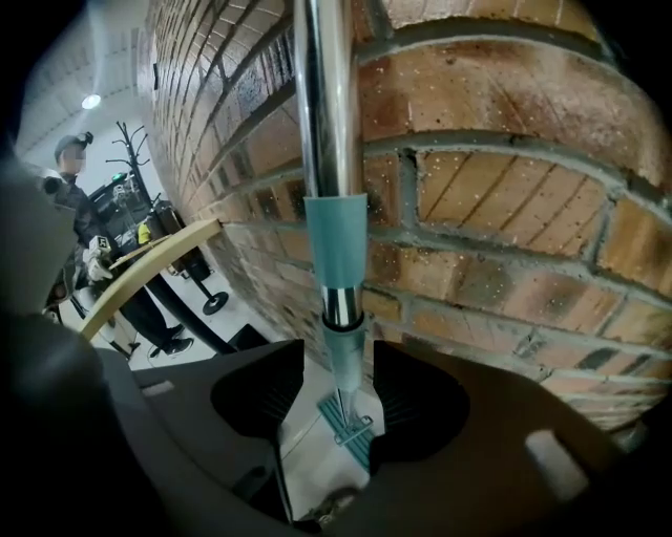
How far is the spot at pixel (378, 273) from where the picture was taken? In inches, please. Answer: 5.7 inches
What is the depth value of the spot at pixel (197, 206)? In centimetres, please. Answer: 46.7 centimetres
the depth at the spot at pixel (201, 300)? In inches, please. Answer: 72.0 inches
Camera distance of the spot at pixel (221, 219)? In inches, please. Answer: 13.9 inches
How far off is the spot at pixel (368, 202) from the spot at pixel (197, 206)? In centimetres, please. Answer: 68.2 centimetres
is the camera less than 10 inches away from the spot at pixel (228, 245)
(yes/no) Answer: No
